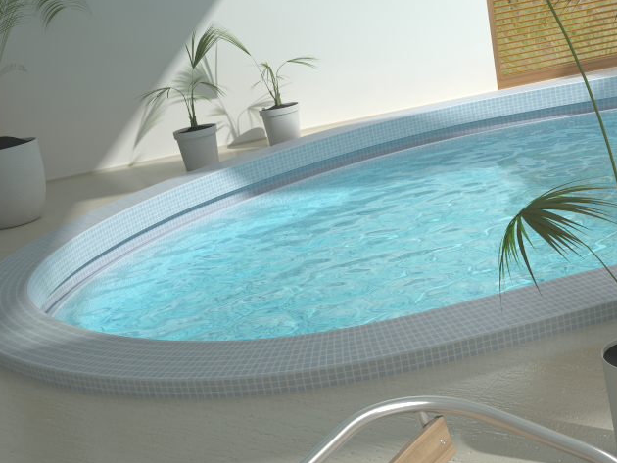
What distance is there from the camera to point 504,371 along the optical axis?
3.06 meters

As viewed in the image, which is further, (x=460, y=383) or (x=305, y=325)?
(x=305, y=325)

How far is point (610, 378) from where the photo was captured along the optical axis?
228 centimetres

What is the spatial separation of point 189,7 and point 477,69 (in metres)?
3.13

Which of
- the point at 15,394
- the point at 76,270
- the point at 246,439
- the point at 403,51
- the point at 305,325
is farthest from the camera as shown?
the point at 403,51

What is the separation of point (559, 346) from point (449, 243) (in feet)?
7.57

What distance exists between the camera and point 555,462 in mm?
2462

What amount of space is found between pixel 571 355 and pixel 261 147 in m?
6.00

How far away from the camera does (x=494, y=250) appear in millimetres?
5157

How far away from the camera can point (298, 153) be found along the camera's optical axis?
26.3ft

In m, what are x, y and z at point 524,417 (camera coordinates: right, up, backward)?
(0.68, -0.59, -2.73)

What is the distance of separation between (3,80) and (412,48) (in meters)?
4.19

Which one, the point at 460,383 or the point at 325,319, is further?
the point at 325,319

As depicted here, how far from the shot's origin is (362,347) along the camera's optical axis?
10.8 ft

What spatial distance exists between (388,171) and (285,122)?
136 centimetres

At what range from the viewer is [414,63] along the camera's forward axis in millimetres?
9256

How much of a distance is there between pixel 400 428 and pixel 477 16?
7.21 meters

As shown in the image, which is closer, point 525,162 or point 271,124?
point 525,162

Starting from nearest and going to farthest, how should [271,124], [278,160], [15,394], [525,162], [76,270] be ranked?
[15,394]
[76,270]
[525,162]
[278,160]
[271,124]

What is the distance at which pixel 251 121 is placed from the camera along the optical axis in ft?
30.1

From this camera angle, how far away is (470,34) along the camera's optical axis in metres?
9.26

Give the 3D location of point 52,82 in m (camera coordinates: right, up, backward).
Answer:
(-2.56, 1.49, -8.82)

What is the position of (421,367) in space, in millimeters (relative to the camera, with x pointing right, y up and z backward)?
(419, -504, -3207)
